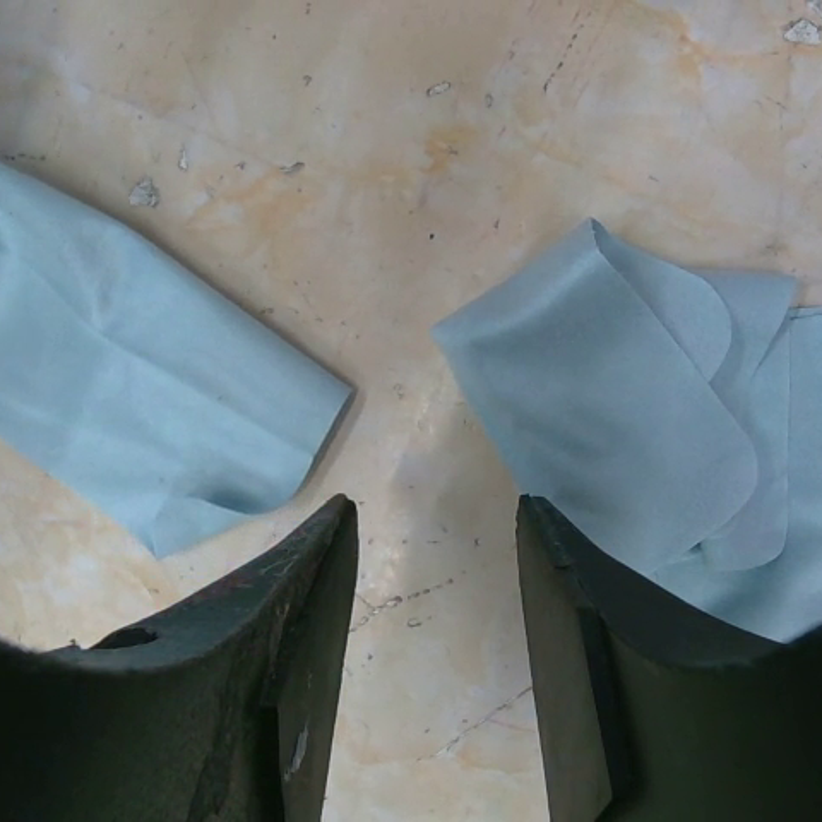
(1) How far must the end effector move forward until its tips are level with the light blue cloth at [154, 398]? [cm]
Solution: Still 4.3 cm.
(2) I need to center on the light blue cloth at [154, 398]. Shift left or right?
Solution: left
